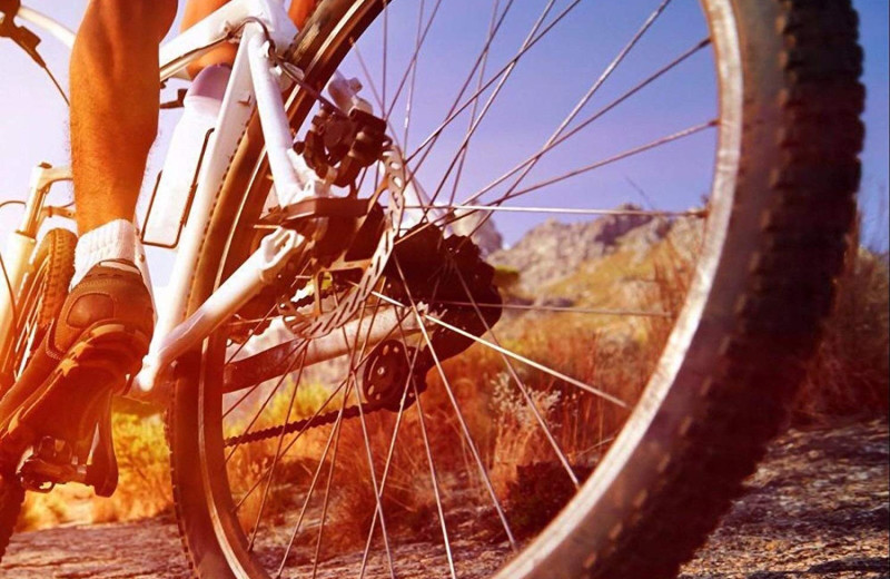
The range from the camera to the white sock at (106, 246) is 1.146 meters.
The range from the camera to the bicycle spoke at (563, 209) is 0.970 meters.
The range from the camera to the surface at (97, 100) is 1.189 meters.
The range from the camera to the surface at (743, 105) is 0.809 meters.
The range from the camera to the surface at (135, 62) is 1.204 meters.
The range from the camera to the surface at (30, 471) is 1.136 meters.
